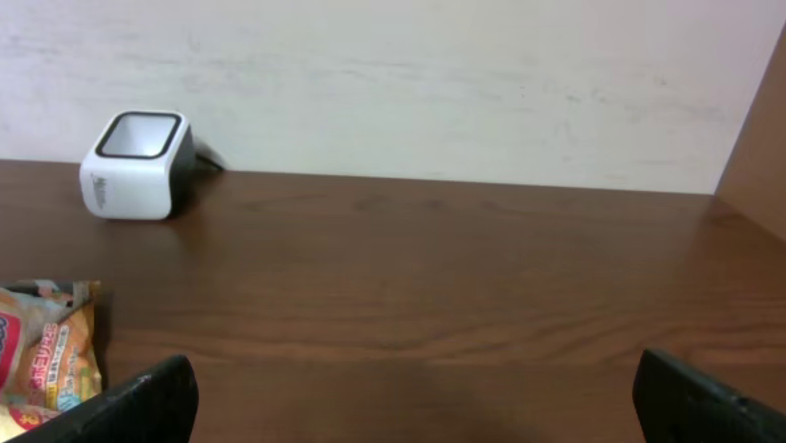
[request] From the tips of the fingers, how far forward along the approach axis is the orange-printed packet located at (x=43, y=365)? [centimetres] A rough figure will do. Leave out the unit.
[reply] 13
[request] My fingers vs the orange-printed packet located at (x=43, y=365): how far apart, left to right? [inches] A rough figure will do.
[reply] left: 9
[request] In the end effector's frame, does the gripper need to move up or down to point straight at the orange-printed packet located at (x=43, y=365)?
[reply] down
